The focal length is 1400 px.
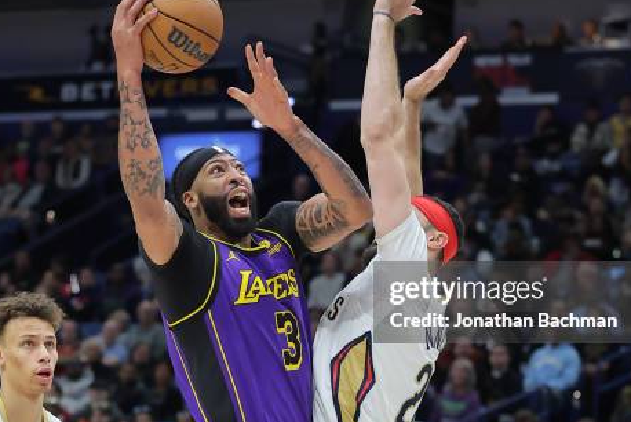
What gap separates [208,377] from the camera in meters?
5.04

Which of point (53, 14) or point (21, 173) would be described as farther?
point (53, 14)

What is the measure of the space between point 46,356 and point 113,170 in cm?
1271

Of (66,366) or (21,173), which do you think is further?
(21,173)

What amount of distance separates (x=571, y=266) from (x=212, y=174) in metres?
7.17

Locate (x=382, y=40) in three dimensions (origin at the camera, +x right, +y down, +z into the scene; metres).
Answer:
(0.24, -0.60, 4.98)

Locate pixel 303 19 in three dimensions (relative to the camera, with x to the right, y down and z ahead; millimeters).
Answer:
(-172, -2802, 20603)

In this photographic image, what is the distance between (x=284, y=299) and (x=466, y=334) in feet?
20.1

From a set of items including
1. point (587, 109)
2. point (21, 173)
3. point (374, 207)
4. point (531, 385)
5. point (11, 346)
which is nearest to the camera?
point (374, 207)

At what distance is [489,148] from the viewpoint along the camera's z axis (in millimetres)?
15877

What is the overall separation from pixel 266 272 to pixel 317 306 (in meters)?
7.55

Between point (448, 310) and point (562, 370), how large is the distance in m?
1.69

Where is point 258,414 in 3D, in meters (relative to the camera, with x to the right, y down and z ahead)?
(-0.20, 0.72, 5.00)

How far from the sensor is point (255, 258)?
526 centimetres

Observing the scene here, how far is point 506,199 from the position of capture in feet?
47.3

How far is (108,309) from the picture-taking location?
15154 millimetres

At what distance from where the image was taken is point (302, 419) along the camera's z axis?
5079mm

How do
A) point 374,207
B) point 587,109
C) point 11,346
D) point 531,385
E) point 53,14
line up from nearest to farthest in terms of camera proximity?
point 374,207
point 11,346
point 531,385
point 587,109
point 53,14

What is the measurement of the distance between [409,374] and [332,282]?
837 centimetres

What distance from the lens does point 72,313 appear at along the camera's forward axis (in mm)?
15282

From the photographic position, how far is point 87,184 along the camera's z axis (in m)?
18.2

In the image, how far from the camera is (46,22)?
22.3 meters

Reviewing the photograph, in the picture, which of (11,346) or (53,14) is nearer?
(11,346)
